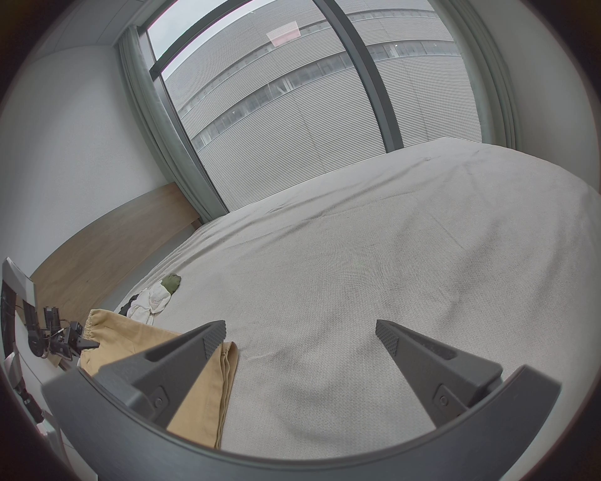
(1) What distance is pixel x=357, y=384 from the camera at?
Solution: 3.8 inches
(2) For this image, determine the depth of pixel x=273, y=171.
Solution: 44.1 inches
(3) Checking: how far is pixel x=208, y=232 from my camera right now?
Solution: 35.2 inches
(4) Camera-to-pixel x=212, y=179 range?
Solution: 48.0 inches
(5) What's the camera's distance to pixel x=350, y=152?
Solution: 38.6 inches
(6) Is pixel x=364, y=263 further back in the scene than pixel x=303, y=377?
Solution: yes
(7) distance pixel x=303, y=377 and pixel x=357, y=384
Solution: 1.9 inches
